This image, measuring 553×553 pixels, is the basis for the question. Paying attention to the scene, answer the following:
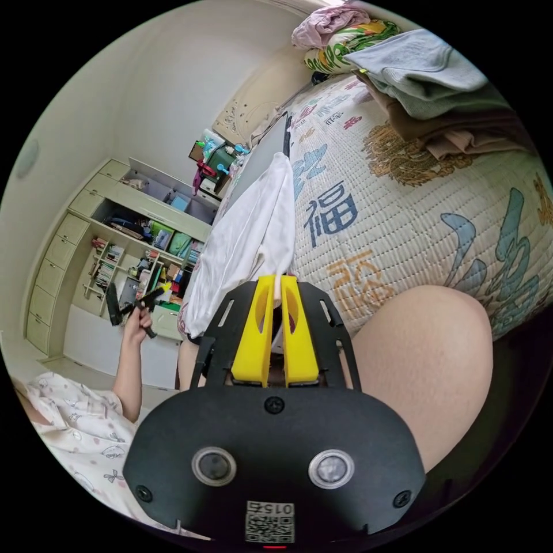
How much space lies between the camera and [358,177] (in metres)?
0.171

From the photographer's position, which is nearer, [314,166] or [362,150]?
[362,150]

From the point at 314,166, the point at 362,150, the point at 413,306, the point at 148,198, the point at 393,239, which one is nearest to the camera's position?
the point at 413,306

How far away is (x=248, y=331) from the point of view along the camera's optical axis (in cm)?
7.8

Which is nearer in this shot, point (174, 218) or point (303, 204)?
point (303, 204)

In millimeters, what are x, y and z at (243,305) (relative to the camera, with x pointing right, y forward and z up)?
(-19, 93, -14)

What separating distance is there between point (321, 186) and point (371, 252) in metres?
0.146

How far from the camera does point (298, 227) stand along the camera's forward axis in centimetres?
24.1

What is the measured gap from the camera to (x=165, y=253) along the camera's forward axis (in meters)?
2.216

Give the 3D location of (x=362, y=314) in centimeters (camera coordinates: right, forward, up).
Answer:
(8.9, 15.5, -3.5)

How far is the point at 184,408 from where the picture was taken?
4.0 centimetres

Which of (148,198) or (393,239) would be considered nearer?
(393,239)

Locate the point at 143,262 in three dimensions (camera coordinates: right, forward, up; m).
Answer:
(-2.226, 2.169, 0.315)

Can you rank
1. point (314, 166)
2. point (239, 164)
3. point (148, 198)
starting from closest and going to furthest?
point (314, 166) < point (239, 164) < point (148, 198)

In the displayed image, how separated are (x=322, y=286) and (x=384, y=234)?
87 millimetres

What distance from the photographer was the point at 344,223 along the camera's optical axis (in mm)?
170

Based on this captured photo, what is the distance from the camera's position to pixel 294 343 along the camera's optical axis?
0.072 metres

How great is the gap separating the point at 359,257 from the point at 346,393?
13.6 cm

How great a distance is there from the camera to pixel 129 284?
2.019m

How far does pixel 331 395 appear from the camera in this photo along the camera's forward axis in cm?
4.6

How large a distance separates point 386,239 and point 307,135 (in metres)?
0.439

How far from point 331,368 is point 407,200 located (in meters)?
0.164

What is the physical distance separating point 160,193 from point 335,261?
11.759ft
